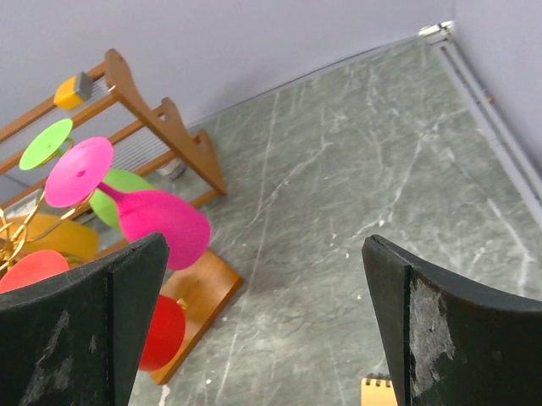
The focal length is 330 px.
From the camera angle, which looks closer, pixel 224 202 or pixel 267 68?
pixel 224 202

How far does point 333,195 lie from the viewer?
23.04 inches

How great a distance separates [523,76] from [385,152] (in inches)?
8.72

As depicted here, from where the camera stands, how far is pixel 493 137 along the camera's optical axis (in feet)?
1.742

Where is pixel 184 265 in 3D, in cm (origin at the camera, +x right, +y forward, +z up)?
(-10.8, 38.4, -7.5)

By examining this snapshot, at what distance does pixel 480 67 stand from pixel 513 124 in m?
0.139

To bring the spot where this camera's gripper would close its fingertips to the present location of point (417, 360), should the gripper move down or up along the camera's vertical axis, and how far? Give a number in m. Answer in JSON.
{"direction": "down", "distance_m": 0.029}

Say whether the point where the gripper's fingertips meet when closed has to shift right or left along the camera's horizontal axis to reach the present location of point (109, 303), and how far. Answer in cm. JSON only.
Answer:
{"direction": "left", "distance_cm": 4.8}

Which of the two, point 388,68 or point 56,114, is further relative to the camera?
point 388,68

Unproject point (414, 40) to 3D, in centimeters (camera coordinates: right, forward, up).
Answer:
(28.6, 68.9, 33.6)

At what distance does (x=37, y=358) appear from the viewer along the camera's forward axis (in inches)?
2.75

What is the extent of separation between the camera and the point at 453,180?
0.517 m

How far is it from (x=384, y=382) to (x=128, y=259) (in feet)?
1.365

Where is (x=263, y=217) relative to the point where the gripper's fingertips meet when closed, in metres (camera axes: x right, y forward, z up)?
(-0.022, 0.468, -0.015)

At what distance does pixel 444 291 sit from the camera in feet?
0.265

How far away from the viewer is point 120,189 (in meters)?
0.423

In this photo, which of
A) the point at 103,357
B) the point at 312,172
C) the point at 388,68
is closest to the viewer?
the point at 103,357

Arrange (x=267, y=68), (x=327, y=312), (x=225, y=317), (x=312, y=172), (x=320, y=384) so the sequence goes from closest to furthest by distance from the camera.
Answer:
(x=320, y=384), (x=327, y=312), (x=225, y=317), (x=312, y=172), (x=267, y=68)

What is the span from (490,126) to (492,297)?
57.3cm

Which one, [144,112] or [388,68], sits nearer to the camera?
[144,112]

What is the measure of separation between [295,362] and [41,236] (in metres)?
0.363

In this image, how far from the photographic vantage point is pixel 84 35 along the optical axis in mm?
642

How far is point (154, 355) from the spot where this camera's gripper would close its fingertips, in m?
0.275

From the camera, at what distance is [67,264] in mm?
249

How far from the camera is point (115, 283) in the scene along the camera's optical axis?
10.3 cm

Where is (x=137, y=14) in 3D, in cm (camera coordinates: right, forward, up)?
(-26.4, 62.1, 35.1)

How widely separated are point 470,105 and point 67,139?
60.8 cm
